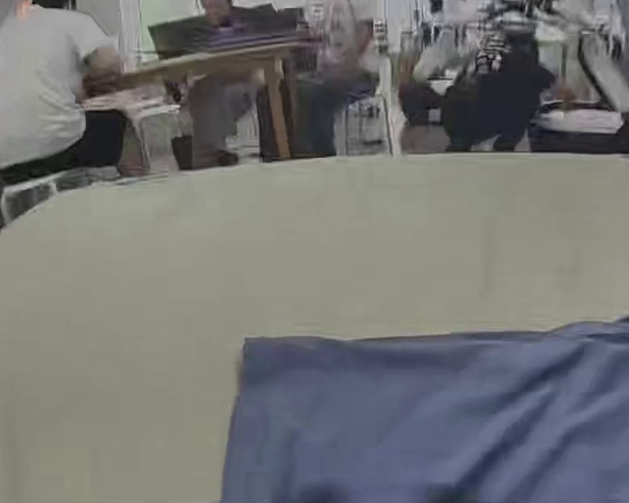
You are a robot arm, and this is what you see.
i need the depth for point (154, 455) approximately 0.33 metres
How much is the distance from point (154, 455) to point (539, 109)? approximately 2.57 metres
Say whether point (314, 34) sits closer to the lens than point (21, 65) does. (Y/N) N
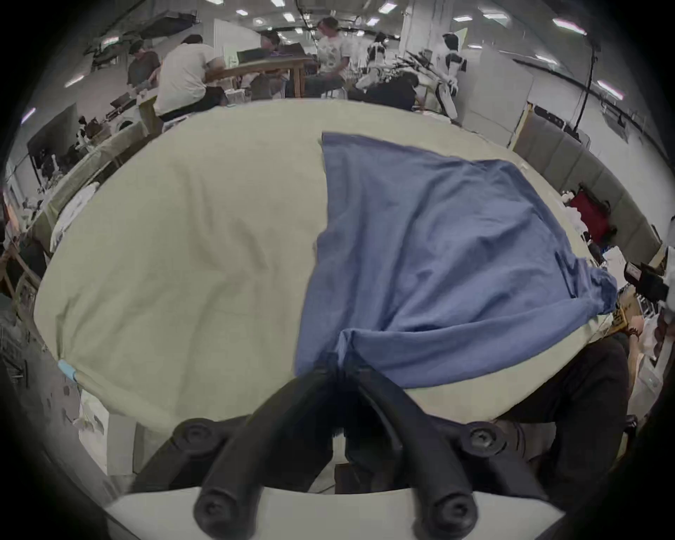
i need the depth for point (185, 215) approximately 0.20 metres
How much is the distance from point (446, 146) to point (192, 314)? approximately 0.67 metres
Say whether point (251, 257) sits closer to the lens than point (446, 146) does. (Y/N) Y
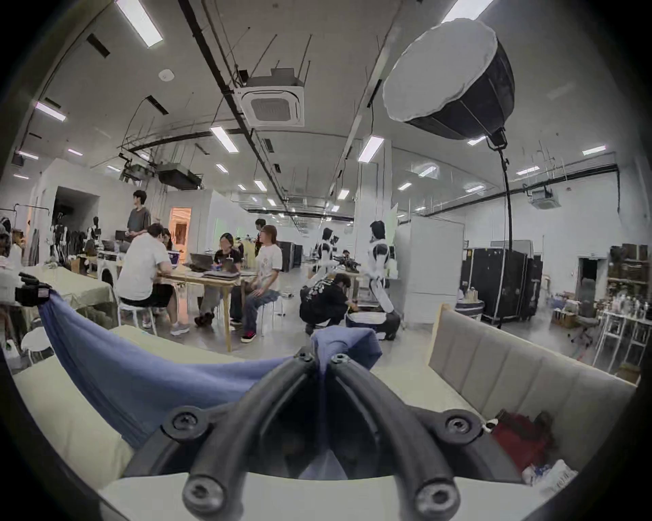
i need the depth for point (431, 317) approximately 2.77 metres
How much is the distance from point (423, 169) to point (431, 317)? approximately 5.87 metres
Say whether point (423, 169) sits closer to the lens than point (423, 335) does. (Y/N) N
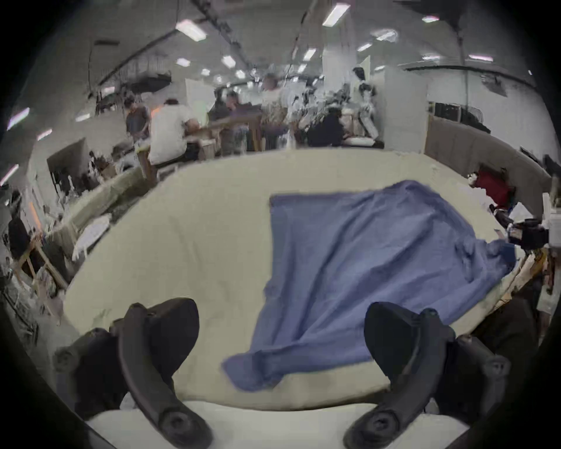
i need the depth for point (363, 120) approximately 2.08 metres
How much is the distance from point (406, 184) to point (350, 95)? approximately 2.25 metres
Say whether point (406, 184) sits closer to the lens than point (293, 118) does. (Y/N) Y
